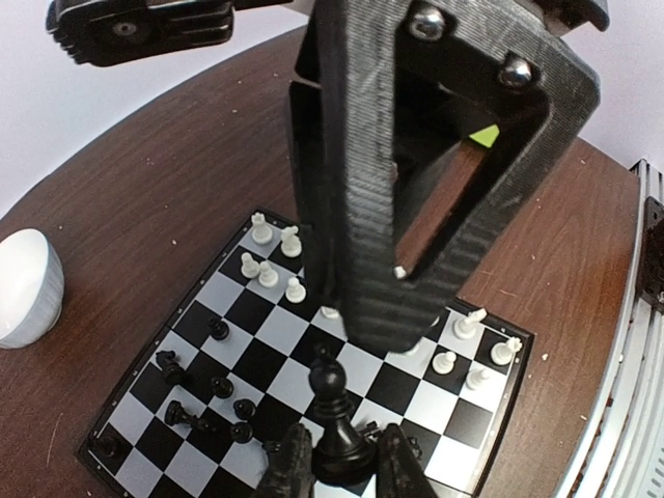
farther object (the spot at (75,432) | the spot at (78,217)): the spot at (78,217)
the spot at (284,433) depth value: 9 inches
the spot at (453,379) depth value: 10 inches
closer to viewer the spot at (284,22) vs the spot at (590,366): the spot at (590,366)
camera-to-spot at (642,195) distance: 15 inches
3D dist the spot at (590,366) to the spot at (284,22): 31 inches
